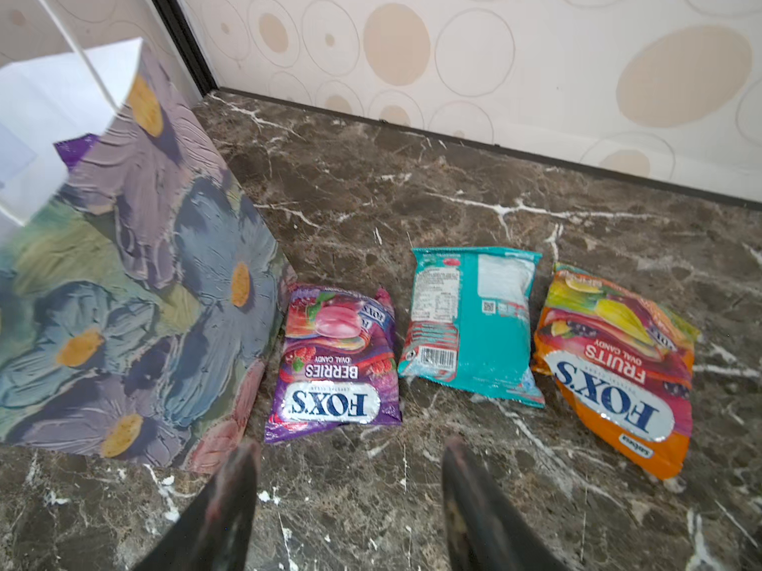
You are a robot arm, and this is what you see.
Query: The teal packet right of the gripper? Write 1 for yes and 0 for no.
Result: 1
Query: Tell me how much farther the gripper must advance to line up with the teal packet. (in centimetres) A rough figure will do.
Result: 21
